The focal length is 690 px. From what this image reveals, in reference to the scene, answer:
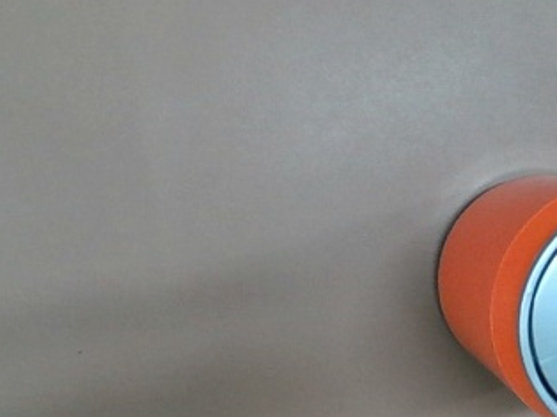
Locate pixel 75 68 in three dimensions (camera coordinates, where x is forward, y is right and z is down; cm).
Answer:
(61.3, -17.6, -12.1)

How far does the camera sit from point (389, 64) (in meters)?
0.61

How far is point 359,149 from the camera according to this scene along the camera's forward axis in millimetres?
613

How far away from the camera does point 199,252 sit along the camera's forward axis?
62.1 cm

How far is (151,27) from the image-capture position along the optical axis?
610 mm

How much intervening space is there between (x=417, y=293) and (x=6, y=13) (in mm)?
437

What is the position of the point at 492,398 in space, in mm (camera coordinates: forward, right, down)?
(623, 200, 177)

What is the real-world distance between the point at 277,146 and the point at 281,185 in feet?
0.11

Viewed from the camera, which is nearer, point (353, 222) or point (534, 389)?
point (534, 389)

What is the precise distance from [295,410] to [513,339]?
0.27 m

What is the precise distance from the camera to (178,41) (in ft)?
2.00

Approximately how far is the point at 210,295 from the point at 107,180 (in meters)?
0.14

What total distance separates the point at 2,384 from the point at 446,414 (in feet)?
1.35

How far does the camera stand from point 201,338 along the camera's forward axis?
625mm

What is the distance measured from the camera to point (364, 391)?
0.62 metres

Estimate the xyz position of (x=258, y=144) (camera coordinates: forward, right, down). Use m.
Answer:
(0.614, -0.017, -0.056)

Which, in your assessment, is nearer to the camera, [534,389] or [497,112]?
[534,389]

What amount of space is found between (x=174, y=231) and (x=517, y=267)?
1.014 feet

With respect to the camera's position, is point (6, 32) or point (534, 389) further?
point (6, 32)

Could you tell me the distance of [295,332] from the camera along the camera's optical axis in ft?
2.04

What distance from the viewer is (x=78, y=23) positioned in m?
0.61
